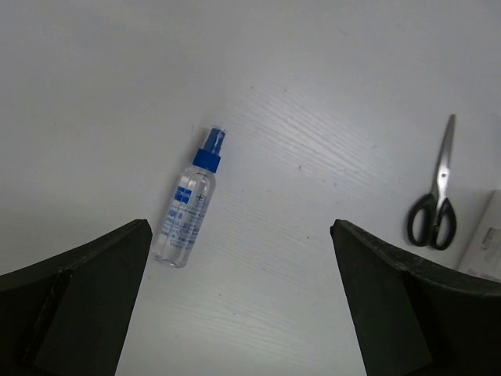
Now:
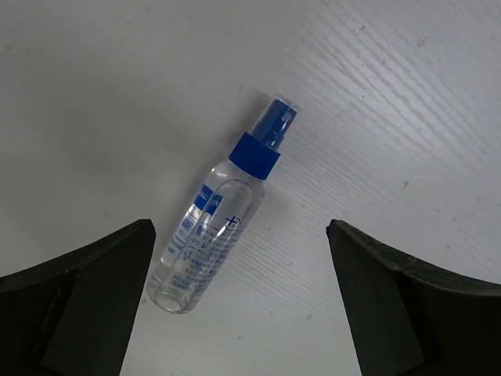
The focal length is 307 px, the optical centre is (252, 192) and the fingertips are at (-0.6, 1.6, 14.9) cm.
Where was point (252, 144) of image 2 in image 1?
[204, 153]
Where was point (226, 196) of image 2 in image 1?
[193, 189]
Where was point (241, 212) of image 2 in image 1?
[204, 195]
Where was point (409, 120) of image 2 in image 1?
[290, 130]
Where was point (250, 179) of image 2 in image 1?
[207, 173]
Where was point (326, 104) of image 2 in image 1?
[242, 129]
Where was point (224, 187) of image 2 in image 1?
[191, 183]
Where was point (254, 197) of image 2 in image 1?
[211, 184]
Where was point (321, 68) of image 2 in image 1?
[234, 110]
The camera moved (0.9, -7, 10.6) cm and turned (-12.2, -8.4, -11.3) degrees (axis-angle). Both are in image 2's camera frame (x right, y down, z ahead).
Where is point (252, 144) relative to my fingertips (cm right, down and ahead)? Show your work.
In image 1: (204, 153)
Lens distortion: small
Without the rotation = (204, 153) rotated by (12.2, 8.4, 11.3) degrees = (263, 80)
Disparity in y = 80 - 144 = -64 px
Pixels from centre = 80 - 192 = -112 px
Depth = (focal length * move down - pixels from centre * move ahead) / disparity = (307 * (-7) - (-112) * 10.6) / (-64) = (-2149 - (-1187.2)) / (-64) = -961.8 / (-64) = 15.0 cm
Right of the camera = (x - centre x) * depth / focal length = (252 - 252) * 15.0 / 307 = 0.0 cm
Down from the camera = (y - centre y) * depth / focal length = (144 - 192) * 15.0 / 307 = -2.3 cm
From the fingertips = (right, down, depth) - fingertips = (0.0, -2.3, 15.0) - (-0.6, 1.6, 14.9) = (0.6, -3.9, 0.1) cm
Between the fingers? no
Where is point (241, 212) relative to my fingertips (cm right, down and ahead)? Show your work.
In image 1: (204, 195)
Lens distortion: small
Without the rotation = (204, 195) rotated by (12.2, 8.4, 11.3) degrees = (256, 124)
Disparity in y = 124 - 212 = -88 px
Pixels from centre = 124 - 192 = -68 px
Depth = (focal length * move down - pixels from centre * move ahead) / disparity = (307 * (-7) - (-68) * 10.6) / (-88) = (-2149 - (-720.8)) / (-88) = -1428.2 / (-88) = 16.2 cm
Right of the camera = (x - centre x) * depth / focal length = (241 - 252) * 16.2 / 307 = -0.6 cm
Down from the camera = (y - centre y) * depth / focal length = (212 - 192) * 16.2 / 307 = 1.1 cm
From the fingertips = (right, down, depth) - fingertips = (-0.6, 1.1, 16.2) - (-0.6, 1.6, 14.9) = (0.0, -0.5, 1.3) cm
Between the fingers? maybe
